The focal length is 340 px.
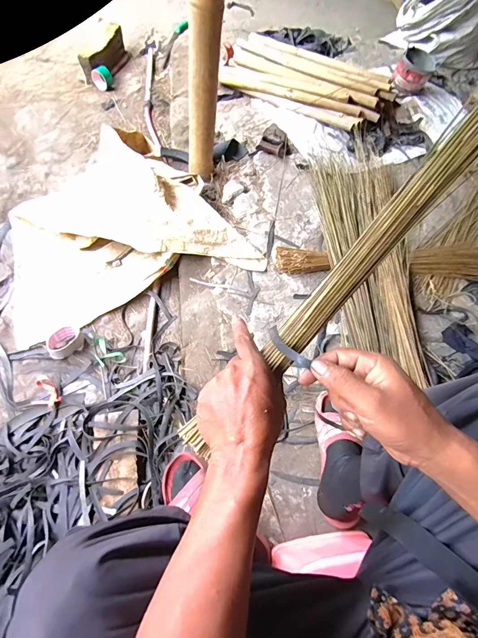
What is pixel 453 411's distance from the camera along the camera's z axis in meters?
0.479

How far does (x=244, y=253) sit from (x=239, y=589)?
809 mm

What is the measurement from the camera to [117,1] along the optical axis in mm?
1701

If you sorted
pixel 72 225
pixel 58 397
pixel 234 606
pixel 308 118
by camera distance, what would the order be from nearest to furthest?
pixel 234 606, pixel 58 397, pixel 72 225, pixel 308 118

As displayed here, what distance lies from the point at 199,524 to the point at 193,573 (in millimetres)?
35

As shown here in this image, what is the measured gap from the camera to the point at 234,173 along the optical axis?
1.165m

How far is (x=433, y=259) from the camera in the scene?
1.013 metres

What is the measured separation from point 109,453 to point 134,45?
175.4cm

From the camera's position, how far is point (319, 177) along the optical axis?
1071 millimetres

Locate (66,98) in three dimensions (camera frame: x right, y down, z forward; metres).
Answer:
(-0.704, -0.896, 1.376)

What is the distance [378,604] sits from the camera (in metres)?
0.357

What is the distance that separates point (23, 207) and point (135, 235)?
0.453 m

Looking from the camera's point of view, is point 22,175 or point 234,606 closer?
point 234,606

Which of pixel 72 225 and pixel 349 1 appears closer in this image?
pixel 72 225

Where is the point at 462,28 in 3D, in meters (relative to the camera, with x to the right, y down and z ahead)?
(0.912, -1.185, 1.381)

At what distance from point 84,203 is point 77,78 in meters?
0.810

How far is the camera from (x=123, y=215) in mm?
961

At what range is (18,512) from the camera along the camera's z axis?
2.349 ft

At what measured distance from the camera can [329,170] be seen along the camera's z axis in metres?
1.080

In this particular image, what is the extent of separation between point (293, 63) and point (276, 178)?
1.706 feet

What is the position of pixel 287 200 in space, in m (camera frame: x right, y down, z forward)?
(0.155, -0.379, 1.083)

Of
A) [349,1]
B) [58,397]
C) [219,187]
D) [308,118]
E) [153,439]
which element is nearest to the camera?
[153,439]
